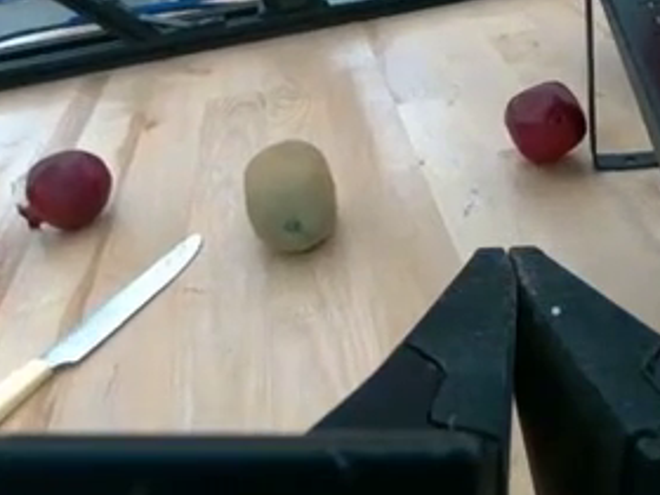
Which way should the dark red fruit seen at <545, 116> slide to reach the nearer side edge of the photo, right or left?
Right

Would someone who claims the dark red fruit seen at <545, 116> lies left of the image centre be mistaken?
Yes

